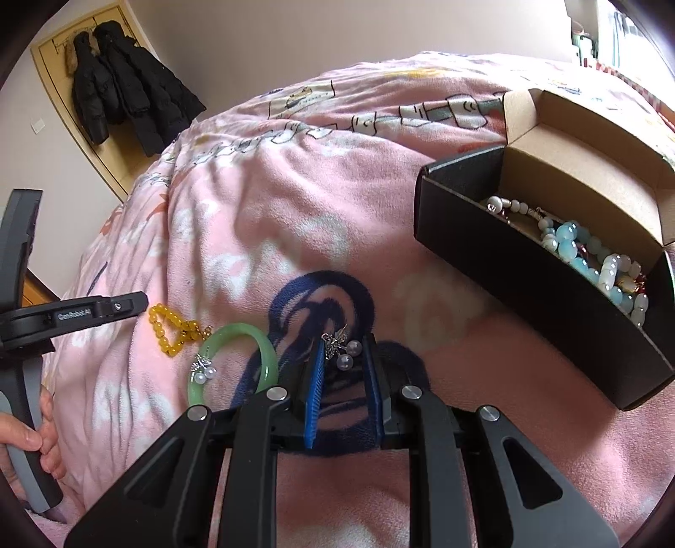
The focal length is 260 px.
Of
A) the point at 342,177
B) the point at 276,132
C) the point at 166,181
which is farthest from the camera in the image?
the point at 166,181

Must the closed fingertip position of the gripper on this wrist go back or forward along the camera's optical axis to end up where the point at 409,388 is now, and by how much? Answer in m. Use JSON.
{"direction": "back", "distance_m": 0.052}

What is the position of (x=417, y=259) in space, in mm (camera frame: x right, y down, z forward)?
(42, -11, 137)

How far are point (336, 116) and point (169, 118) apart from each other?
1634mm

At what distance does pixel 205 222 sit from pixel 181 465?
0.779 feet

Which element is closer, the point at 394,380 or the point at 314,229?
the point at 394,380

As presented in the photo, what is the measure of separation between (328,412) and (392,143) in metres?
0.23

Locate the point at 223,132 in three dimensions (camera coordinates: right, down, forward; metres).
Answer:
(-0.287, -0.360, 0.517)

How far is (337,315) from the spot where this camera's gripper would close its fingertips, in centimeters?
2.0

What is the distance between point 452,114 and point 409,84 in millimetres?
107

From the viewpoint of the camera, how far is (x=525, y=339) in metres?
0.09

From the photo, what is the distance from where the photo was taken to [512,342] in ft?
0.31

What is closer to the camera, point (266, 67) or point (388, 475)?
point (388, 475)

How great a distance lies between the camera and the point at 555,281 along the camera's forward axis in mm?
70

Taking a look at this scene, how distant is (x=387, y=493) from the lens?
0.08 meters

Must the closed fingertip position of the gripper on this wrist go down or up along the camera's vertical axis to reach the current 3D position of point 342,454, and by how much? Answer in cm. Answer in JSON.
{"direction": "down", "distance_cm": 4.3}

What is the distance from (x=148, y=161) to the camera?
131.0 centimetres

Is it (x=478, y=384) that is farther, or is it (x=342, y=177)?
(x=342, y=177)

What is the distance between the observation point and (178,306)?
194mm

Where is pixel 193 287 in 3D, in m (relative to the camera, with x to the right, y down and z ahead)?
(-0.126, 0.008, 0.197)

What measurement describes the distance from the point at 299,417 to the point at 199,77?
2266mm

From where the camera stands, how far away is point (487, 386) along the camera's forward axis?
9.1 centimetres

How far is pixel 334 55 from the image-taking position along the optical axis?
1128mm

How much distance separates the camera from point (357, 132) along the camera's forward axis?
0.913 ft

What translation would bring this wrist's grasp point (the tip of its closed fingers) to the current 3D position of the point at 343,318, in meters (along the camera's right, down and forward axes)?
(0.000, -0.014, 0.011)

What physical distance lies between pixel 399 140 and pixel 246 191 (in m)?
0.17

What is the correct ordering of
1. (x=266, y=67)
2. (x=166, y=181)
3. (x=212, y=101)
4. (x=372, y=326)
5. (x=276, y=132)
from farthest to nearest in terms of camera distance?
1. (x=212, y=101)
2. (x=266, y=67)
3. (x=166, y=181)
4. (x=276, y=132)
5. (x=372, y=326)
